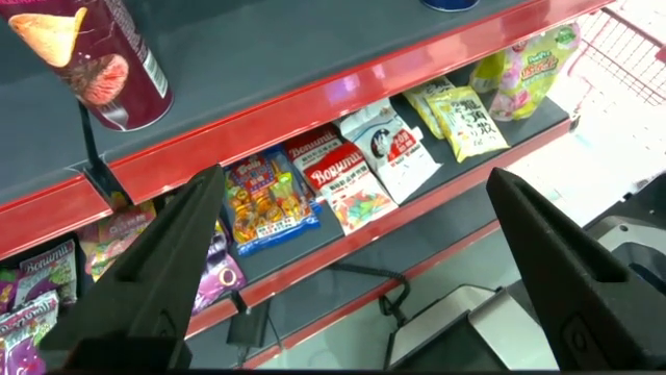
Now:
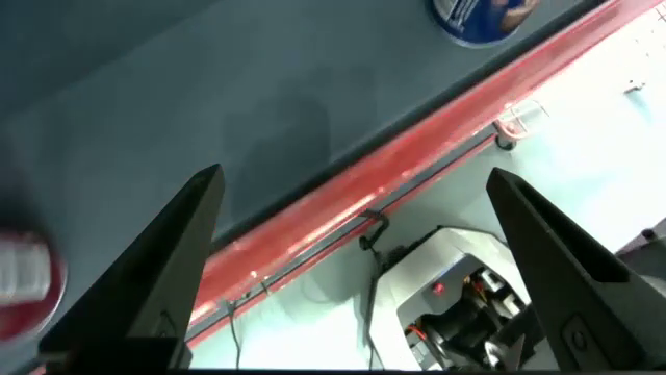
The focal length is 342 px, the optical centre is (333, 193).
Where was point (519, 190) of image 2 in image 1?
on the gripper
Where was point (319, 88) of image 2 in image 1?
[350, 25]
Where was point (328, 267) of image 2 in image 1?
[346, 334]
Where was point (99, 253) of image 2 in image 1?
[198, 91]
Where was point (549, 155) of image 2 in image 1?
hidden
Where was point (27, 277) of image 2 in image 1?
[159, 81]
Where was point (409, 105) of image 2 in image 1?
[407, 33]
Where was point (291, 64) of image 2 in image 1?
[334, 15]
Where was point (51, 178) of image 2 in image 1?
[177, 58]
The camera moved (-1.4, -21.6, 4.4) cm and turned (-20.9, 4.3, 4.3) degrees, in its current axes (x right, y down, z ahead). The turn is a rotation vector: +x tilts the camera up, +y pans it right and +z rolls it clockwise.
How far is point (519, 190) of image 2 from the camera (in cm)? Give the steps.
Same point in image 1: it moves with the camera, so can't triangulate
Depth ~ 11.0 cm
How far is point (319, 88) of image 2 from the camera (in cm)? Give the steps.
Same point in image 1: (350, 25)
Lens distortion: small
Corrected for the turn = (350, 25) rotated by (20.9, -4.3, -4.3) degrees = (303, -175)
Shift in y = -175 - 88 = -263 px
Pixels from centre = -175 - 193 = -368 px
Depth = (focal length * move down - pixels from centre * move ahead) / shift = (342 * (-21.6) - (-368) * 4.4) / (-263) = (-7387.2 - (-1619.2)) / (-263) = -5768 / (-263) = 21.9 cm
